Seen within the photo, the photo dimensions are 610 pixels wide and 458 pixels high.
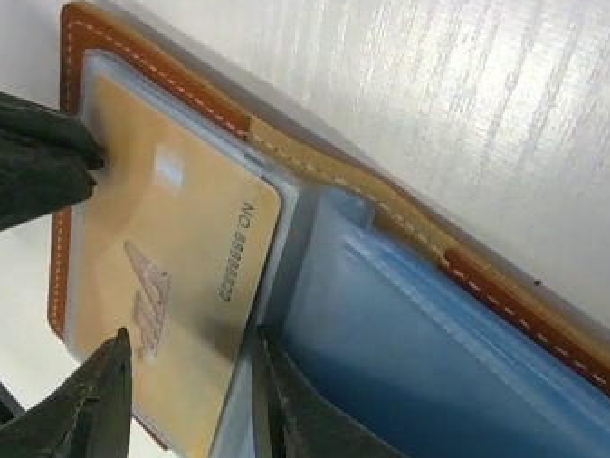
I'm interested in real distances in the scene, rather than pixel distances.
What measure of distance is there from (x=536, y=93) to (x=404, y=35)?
22 millimetres

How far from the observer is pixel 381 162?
0.122 m

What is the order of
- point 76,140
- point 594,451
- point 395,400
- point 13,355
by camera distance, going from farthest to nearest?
1. point 13,355
2. point 76,140
3. point 395,400
4. point 594,451

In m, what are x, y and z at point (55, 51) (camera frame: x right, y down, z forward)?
(-0.064, -0.045, 0.177)

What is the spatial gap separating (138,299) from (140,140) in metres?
0.040

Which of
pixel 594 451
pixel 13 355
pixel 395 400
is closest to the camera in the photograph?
pixel 594 451

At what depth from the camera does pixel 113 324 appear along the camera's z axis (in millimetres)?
177

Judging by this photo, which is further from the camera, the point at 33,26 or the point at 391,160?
the point at 33,26

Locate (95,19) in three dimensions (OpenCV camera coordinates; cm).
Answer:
(-4.6, -4.6, 15.3)

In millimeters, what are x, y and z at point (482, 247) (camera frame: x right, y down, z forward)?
(27, 3, 114)

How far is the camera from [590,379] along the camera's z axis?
0.337 ft

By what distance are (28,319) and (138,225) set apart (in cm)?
11.1

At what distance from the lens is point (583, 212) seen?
102 millimetres

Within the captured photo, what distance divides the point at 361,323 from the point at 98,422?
4.6 centimetres

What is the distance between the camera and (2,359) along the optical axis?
0.897 ft

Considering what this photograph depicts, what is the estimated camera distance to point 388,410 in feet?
0.399

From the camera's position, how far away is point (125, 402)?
0.134 m

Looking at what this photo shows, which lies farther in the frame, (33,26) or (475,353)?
(33,26)

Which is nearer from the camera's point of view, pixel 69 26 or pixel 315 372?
pixel 315 372

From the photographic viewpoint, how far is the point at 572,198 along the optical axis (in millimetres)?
102

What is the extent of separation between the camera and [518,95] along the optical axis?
0.103 m

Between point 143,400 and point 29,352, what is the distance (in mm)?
96

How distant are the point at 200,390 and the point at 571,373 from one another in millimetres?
85
